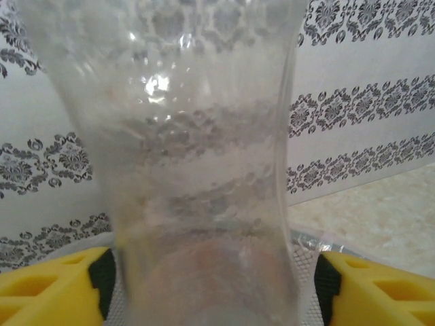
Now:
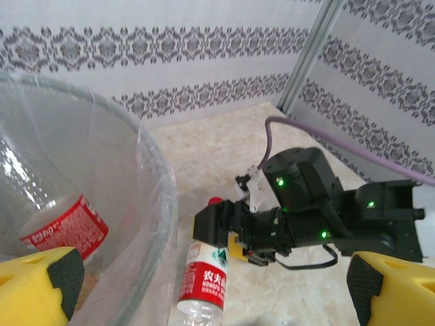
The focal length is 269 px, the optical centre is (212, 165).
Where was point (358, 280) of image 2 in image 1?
on the gripper
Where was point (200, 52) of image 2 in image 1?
[370, 113]
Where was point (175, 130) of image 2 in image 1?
[322, 207]
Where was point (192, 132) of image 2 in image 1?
[344, 209]
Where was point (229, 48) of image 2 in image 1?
[408, 103]
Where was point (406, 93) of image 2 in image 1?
out of view
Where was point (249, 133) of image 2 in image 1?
[427, 212]
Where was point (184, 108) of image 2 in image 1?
[335, 179]
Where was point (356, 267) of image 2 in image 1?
on the gripper
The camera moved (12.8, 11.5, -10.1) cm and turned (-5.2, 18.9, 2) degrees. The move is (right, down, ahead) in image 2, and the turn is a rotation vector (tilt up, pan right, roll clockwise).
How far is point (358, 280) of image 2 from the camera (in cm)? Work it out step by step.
Same point in image 1: it moves with the camera, so can't triangulate
Depth by eye: about 8.8 cm
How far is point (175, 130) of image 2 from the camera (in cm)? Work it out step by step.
Same point in image 1: (322, 207)
Lens distortion: small
Without the rotation = (322, 207) rotated by (5.2, -18.9, -2) degrees = (228, 178)
Shift in x = 228 - 175 = 53 px
Pixels from centre = 228 - 212 = 16 px
Depth = (focal length * move right - pixels from centre * move ahead) / shift = (269 * 12.8 - 16 * (-10.1)) / 53 = (3443.2 - (-161.6)) / 53 = 3604.8 / 53 = 68.0 cm
